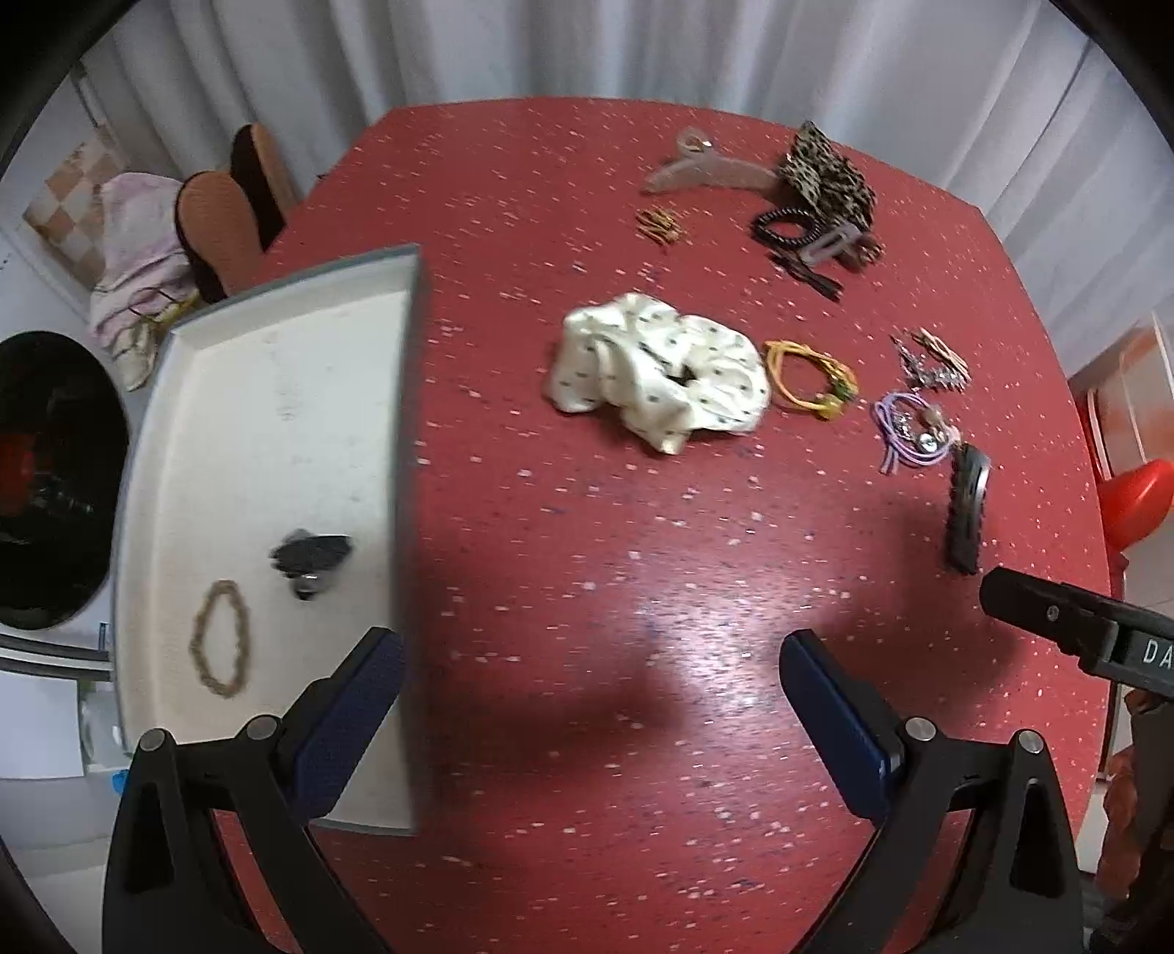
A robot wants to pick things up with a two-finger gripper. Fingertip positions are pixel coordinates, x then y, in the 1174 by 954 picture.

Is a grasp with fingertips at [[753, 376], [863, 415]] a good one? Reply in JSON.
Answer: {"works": false, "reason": "blocked"}

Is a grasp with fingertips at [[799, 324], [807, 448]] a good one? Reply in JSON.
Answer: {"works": true}

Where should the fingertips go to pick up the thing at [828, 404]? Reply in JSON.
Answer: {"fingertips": [[805, 335], [820, 436]]}

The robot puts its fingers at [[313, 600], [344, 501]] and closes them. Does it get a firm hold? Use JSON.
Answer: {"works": false, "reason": "slips"}

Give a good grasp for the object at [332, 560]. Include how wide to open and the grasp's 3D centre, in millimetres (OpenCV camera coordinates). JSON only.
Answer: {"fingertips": [[308, 525], [329, 608]], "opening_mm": 43, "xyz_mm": [-130, 30, 187]}

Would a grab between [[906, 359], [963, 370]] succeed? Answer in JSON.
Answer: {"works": false, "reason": "slips"}

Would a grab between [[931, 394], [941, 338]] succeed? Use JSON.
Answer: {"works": false, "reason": "slips"}

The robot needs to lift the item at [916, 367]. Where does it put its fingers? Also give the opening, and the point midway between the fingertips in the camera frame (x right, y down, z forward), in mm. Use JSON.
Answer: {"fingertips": [[922, 327], [952, 408]], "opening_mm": 68, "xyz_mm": [242, -96, 241]}

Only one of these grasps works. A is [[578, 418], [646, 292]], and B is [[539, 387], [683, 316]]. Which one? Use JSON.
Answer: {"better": "A", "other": "slips"}

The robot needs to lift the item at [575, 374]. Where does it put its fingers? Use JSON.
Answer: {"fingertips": [[642, 448], [690, 305]]}

